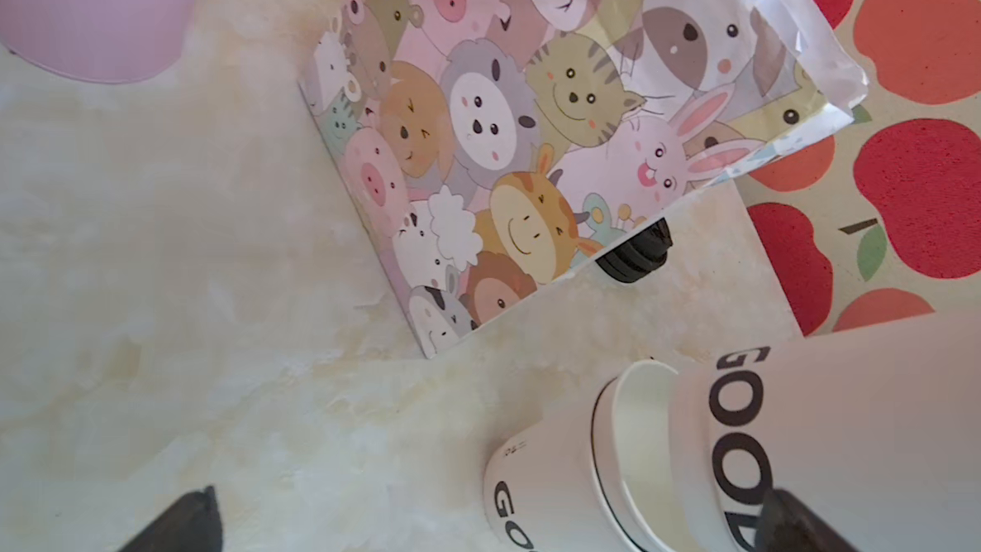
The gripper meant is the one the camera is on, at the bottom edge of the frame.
What's the straight-line gap from fingertip to the animal-print gift bag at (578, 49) in meters? Number only.
0.199

